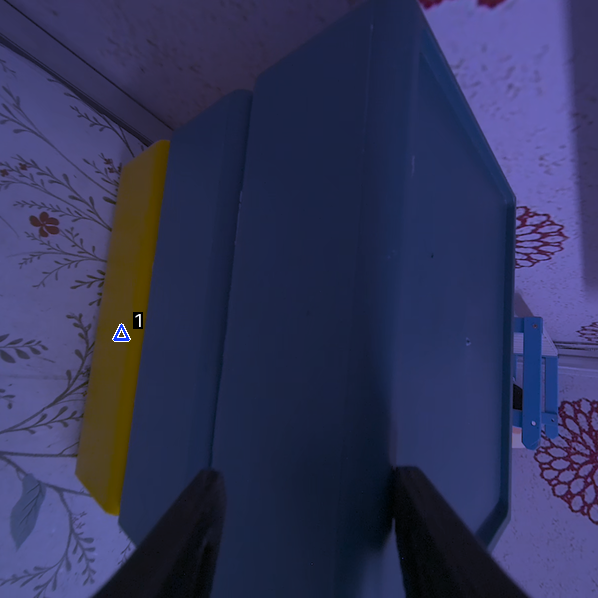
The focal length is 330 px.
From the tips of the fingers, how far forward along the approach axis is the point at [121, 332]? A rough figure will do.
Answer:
Around 10 centimeters.
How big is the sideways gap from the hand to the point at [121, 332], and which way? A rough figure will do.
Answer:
Left 11 centimeters.
